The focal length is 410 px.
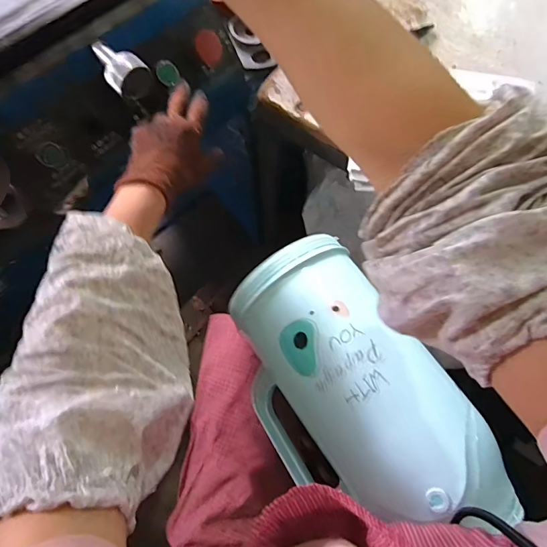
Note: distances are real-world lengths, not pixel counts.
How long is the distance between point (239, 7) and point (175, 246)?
104.0 cm

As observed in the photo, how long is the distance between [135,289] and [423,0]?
27.36 inches

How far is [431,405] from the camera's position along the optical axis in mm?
363

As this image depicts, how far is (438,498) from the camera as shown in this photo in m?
0.334

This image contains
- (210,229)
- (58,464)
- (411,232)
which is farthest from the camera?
(210,229)

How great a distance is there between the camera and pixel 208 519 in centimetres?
45.0

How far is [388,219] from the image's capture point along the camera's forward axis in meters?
0.218

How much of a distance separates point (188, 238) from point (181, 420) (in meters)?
0.980

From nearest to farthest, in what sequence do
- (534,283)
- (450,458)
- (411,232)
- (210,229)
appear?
1. (534,283)
2. (411,232)
3. (450,458)
4. (210,229)

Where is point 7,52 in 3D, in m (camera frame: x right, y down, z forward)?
(-0.291, -0.241, 0.449)

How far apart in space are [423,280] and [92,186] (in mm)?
482

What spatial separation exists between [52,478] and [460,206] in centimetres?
24.8

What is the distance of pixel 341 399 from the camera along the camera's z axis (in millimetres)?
376

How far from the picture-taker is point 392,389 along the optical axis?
14.49 inches

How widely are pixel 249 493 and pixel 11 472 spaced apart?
293mm

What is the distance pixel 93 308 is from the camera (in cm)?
29.7

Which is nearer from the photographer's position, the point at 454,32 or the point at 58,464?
the point at 58,464

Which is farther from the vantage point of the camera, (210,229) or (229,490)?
(210,229)

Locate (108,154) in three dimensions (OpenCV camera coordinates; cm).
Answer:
(-21.6, -15.6, 54.2)

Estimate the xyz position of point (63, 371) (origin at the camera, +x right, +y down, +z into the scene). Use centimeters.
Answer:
(-13.7, 6.4, 26.8)

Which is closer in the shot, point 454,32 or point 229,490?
point 229,490

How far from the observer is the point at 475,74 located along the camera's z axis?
1.993 ft

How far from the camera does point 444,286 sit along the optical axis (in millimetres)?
187
